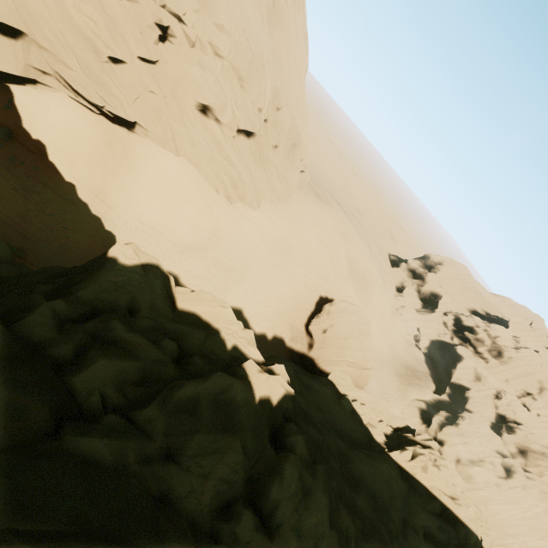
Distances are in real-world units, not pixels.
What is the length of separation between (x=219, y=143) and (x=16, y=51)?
14029mm

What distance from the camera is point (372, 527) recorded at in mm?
9311

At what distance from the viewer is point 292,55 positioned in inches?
1164

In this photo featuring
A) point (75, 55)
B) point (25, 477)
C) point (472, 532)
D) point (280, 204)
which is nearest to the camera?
point (25, 477)

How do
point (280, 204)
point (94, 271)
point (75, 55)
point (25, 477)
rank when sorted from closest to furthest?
point (25, 477) → point (94, 271) → point (75, 55) → point (280, 204)

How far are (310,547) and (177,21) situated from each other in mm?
27487

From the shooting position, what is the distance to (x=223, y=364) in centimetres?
839

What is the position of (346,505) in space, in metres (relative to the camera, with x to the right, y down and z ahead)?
(2.15, 6.90, 8.19)

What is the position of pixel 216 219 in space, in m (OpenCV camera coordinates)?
(-5.60, -5.27, 26.70)

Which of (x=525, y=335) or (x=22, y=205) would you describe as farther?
(x=525, y=335)

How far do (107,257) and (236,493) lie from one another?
282 inches

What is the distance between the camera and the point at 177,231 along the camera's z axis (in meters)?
24.0

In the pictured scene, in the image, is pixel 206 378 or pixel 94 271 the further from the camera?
pixel 94 271

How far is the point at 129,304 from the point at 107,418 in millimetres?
3732

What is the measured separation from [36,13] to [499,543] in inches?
2168

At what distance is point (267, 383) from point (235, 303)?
1830 cm

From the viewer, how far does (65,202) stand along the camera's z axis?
1756 cm

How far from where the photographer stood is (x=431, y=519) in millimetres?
13457

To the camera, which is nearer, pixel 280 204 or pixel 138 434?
pixel 138 434

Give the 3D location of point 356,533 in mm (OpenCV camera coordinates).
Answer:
(2362, 7459, 7880)

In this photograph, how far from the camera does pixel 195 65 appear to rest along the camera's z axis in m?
21.0

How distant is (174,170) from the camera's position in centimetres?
2321

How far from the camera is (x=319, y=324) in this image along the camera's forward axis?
30.0 metres
